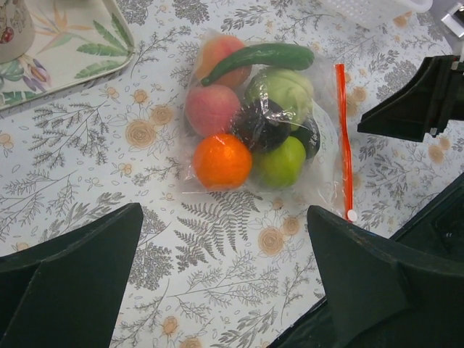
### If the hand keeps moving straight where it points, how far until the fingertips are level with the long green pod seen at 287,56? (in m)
about 0.274 metres

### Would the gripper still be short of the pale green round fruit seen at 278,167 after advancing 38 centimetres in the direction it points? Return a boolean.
false

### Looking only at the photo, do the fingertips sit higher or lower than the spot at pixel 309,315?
higher

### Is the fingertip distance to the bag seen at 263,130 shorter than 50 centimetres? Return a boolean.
true

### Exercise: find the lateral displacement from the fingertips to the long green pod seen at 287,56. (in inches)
right 3.1 inches

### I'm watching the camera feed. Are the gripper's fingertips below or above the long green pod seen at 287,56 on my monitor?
below

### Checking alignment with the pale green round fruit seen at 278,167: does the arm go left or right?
right

